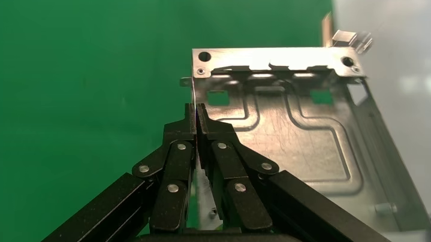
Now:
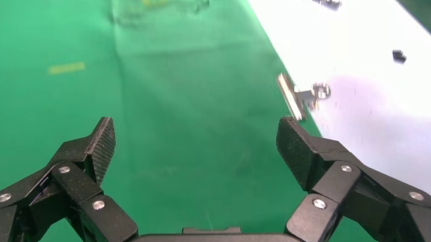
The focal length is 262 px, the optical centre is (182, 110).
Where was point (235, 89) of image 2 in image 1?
[277, 17]
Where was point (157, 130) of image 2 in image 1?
[189, 37]
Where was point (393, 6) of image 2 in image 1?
out of view
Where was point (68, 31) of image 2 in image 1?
out of view
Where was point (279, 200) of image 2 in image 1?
hidden
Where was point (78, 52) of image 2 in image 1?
out of view
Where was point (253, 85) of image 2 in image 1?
[296, 18]
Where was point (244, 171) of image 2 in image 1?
hidden
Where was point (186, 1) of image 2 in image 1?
out of view
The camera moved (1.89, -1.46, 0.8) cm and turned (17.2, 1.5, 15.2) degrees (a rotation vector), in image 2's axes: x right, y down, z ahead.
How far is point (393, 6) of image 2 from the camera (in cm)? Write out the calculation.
In image 1: out of view, so can't triangulate
Depth by eye ≈ 60.8 cm
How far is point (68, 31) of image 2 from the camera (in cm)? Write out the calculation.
In image 1: out of view, so can't triangulate
Depth by eye ≈ 41.0 cm
